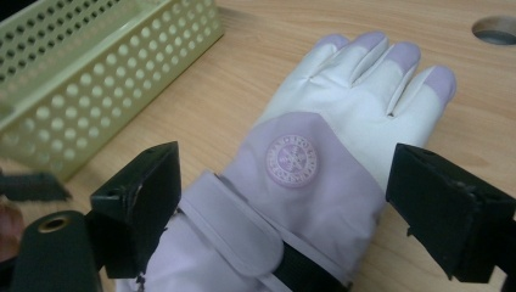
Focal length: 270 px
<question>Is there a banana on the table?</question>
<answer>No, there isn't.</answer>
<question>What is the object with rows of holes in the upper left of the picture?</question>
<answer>A pale yellow-green plastic basket</answer>
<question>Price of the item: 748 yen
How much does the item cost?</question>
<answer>The item costs 748 yen.</answer>
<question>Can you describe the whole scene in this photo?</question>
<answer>A white and pale lilac glove lies on a light wood-grain surface, with black gripper jaws visible on either side. A pale yellow-green basket with rows of holes sits at the upper left, and there is a round hole in the surface at the upper right.</answer>
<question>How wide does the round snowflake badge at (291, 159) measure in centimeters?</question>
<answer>around 2.7 cm</answer>
